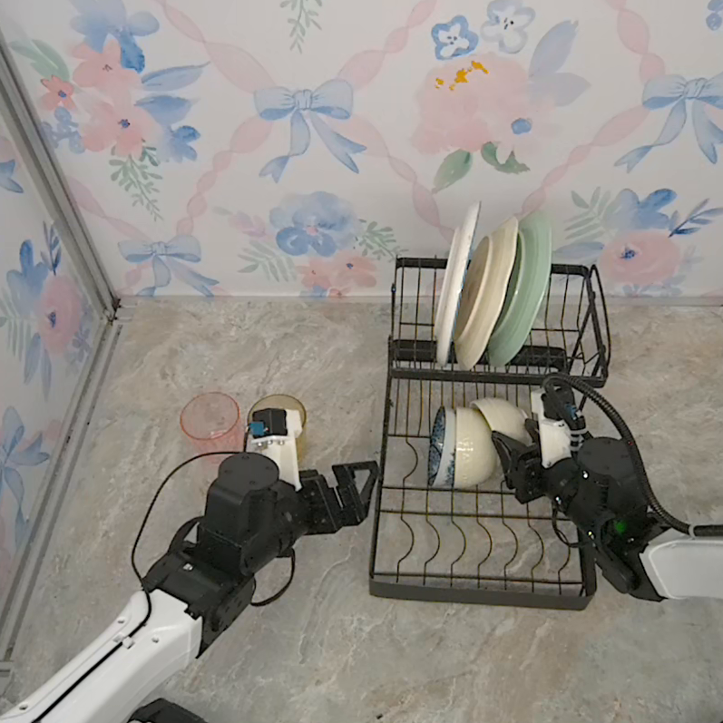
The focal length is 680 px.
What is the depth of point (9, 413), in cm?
95.8
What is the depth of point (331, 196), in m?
1.103
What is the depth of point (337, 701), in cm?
80.8
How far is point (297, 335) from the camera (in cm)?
118.6
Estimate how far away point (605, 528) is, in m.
0.722
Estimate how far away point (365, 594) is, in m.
0.882
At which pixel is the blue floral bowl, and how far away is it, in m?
(441, 459), 0.906 m
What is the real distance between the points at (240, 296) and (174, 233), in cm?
16.3
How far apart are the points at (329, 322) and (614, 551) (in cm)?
66.2
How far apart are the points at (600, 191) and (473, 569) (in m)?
0.633
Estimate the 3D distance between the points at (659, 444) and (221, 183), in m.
0.801
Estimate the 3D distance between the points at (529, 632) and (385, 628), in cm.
18.3
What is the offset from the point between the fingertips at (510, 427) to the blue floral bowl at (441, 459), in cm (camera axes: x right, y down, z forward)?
-9.4, 4.2, -0.9
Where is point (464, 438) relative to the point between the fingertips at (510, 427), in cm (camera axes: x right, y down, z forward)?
-6.2, 1.4, -1.2
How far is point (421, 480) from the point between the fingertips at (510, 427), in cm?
16.1
